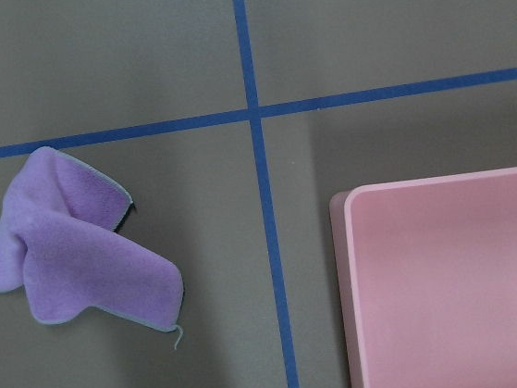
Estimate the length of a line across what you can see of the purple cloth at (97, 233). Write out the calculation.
True size ≈ 12.4 cm
Opposite edges: (75, 316), (112, 180)
Size in pixels = √((112 - 75)² + (316 - 180)²) = 141 px
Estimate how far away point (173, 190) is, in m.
0.39
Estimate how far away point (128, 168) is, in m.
0.39
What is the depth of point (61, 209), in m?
0.34
